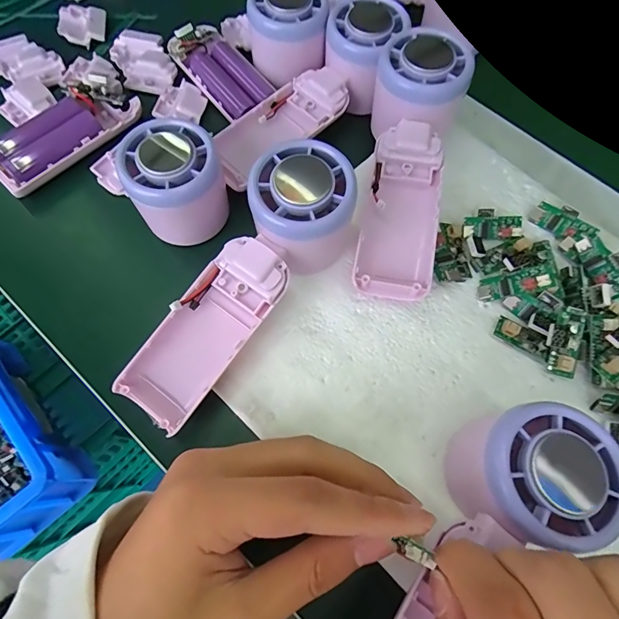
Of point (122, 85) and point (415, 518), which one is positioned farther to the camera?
point (122, 85)

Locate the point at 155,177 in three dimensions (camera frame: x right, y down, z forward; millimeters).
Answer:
(-83, -71, 217)

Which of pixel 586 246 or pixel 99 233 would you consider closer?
pixel 586 246

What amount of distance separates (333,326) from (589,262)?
16.0 centimetres

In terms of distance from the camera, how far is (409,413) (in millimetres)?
220

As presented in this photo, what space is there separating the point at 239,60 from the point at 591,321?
297 mm

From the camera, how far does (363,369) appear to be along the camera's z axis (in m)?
0.23

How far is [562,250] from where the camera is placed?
253 mm

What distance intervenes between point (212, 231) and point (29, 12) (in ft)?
0.86

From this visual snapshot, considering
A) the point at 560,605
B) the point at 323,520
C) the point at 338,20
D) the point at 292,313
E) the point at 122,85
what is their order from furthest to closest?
the point at 122,85 → the point at 338,20 → the point at 292,313 → the point at 323,520 → the point at 560,605

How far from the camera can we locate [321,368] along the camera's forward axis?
0.745ft

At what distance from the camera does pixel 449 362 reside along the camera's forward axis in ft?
0.76

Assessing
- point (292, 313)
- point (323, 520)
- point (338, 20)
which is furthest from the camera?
point (338, 20)

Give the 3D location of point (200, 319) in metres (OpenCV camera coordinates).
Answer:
(-0.061, 0.005, 0.224)

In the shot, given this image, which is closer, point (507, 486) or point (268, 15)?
point (507, 486)

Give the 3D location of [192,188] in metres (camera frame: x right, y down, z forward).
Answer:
(-0.063, -0.065, 0.218)

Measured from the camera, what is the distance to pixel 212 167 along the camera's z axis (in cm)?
22.3

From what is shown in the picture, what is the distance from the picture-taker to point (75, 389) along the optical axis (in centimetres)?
56.9

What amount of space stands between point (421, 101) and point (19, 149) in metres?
0.25

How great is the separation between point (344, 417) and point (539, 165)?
0.23 meters

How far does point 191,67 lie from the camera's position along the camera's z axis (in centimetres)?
29.7

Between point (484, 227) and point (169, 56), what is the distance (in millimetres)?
265

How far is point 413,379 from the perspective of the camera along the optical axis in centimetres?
22.6
